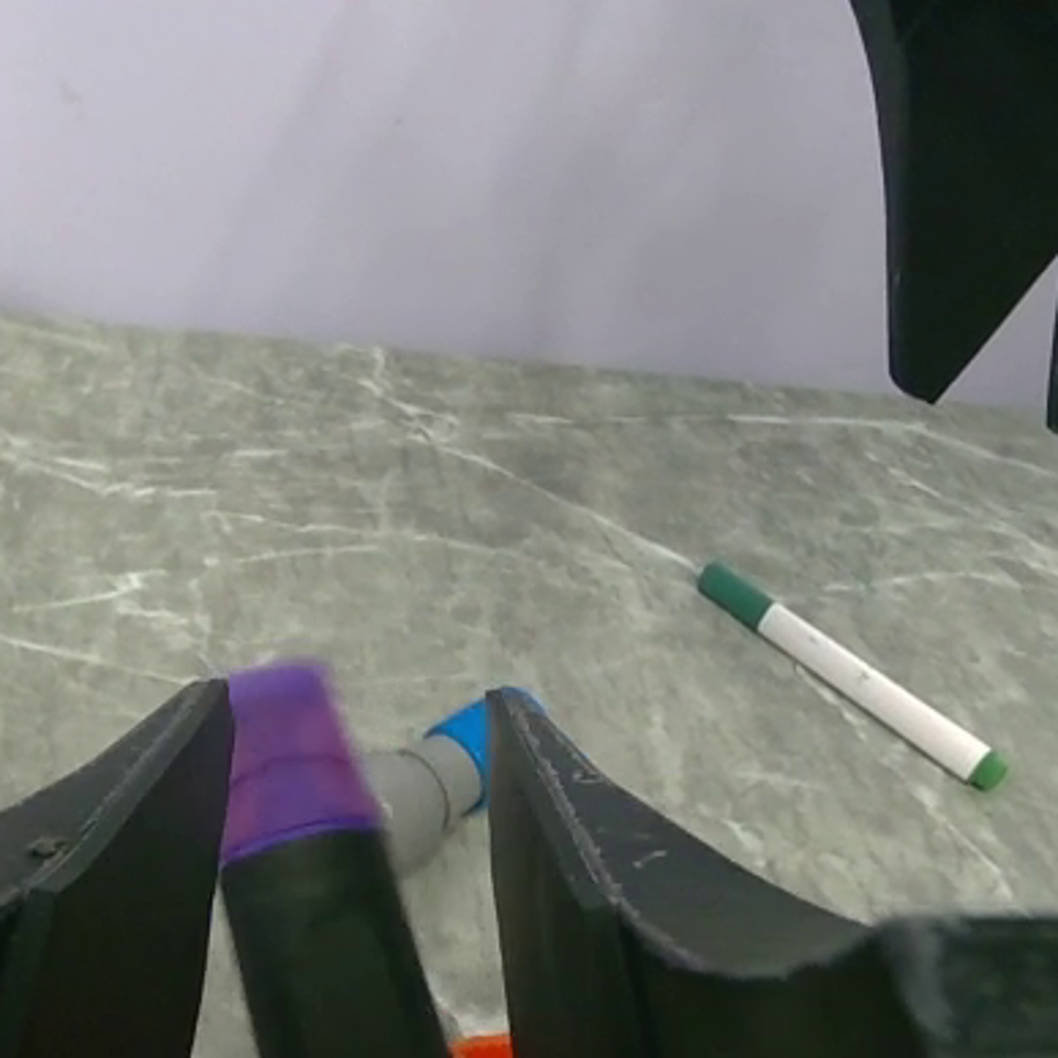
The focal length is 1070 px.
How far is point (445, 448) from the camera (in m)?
0.48
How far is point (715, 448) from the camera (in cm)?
49.5
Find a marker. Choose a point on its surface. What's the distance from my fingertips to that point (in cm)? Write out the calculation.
Where the fingertips would meet: at (357, 712), depth: about 14.9 cm
Marker: at (721, 584), depth: about 40.2 cm
Ahead = object depth - fingertip depth = 40.2 - 14.9 = 25.3 cm
Right of the fingertips: about 12.7 cm
Down from the fingertips: about -1.8 cm
Straight-line distance = sqrt(ahead^2 + right^2 + down^2) = sqrt(25.3^2 + 12.7^2 + (-1.8)^2) = 28.4 cm
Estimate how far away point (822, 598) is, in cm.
41.1
